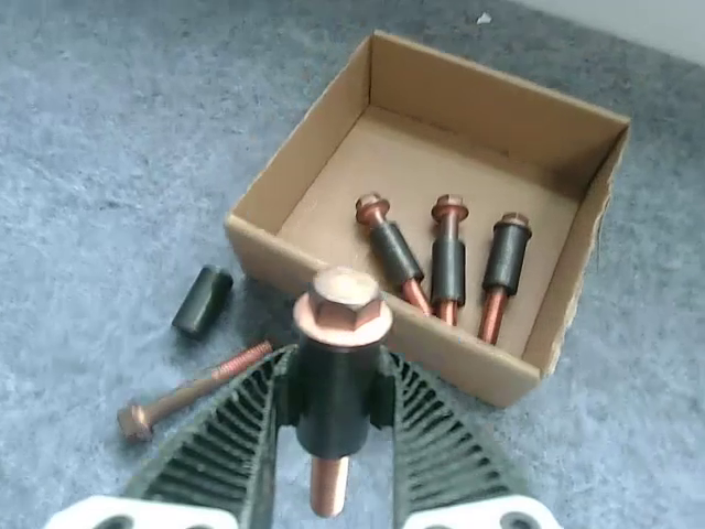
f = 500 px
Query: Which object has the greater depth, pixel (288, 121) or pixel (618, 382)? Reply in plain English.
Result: It's pixel (288, 121).
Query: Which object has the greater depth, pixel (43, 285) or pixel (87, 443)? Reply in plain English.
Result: It's pixel (43, 285).
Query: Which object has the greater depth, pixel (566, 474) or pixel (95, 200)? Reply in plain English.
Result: It's pixel (95, 200).
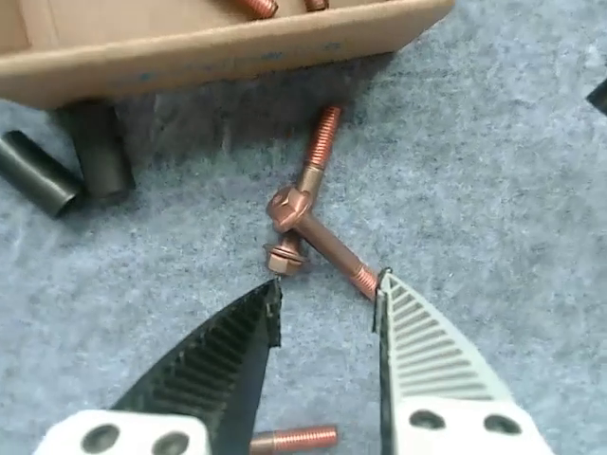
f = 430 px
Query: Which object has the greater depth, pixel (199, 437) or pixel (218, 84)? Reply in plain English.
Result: It's pixel (218, 84).
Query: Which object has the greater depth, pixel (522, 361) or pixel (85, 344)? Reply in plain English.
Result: It's pixel (522, 361).
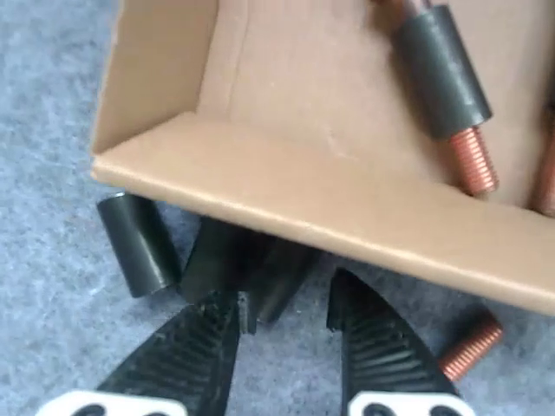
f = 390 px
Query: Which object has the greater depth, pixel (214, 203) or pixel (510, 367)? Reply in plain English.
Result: It's pixel (510, 367).
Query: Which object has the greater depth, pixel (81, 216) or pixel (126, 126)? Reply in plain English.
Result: It's pixel (81, 216).
